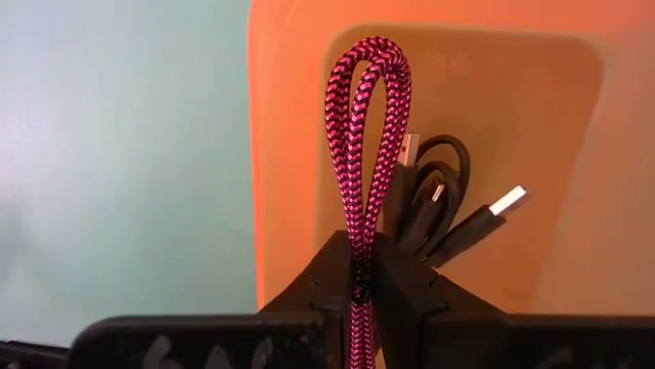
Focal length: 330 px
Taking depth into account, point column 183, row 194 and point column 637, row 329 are 17cm apart.
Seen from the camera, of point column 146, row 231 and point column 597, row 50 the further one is point column 146, row 231.
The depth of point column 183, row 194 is 17cm.
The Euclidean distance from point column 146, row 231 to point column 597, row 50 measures 22cm.
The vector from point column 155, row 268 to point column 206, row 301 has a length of 3cm.
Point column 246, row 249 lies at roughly 18cm from the camera.
